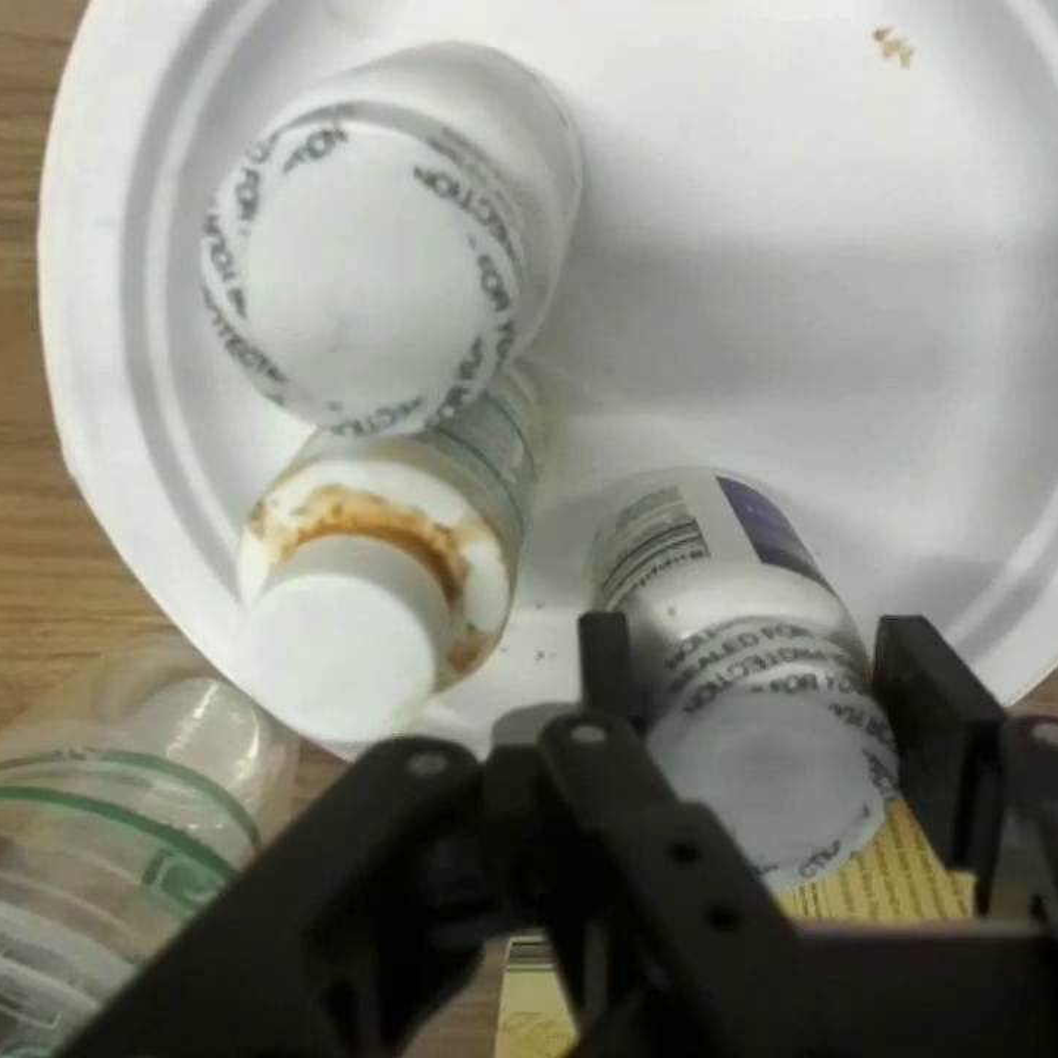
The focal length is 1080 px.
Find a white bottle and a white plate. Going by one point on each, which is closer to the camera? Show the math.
White bottle: pixel (384, 534), depth: about 15.1 cm
White plate: pixel (892, 313), depth: about 21.2 cm
Comparison: 15.1 < 21.2
Answer: white bottle
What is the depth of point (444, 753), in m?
0.12
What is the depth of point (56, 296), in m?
0.20
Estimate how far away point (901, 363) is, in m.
0.22
